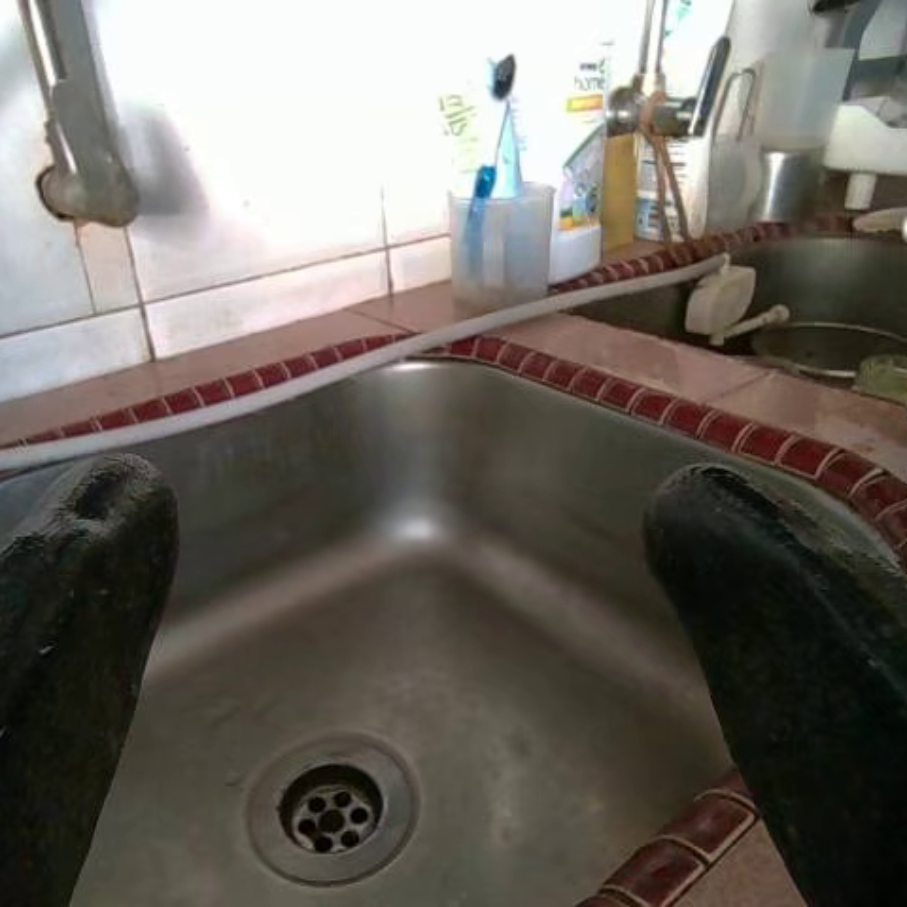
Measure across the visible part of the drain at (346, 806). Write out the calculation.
True size ≈ 8.1 cm
Opposite edges: (252, 838), (410, 786)
Apparent size = √((410 - 252)² + (838 - 786)²) = 166 px
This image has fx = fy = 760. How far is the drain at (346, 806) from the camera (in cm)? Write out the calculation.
Distance from the camera = focal length × true size / apparent size = 760 × 8.1 / 166 = 37.1 cm
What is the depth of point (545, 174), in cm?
54.0
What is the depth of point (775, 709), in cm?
7.5
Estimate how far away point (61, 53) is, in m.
0.378
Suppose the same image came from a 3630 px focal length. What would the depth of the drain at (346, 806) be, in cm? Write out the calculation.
Distance from the camera = focal length × true size / apparent size = 3630 × 8.1 / 166 = 177.1 cm
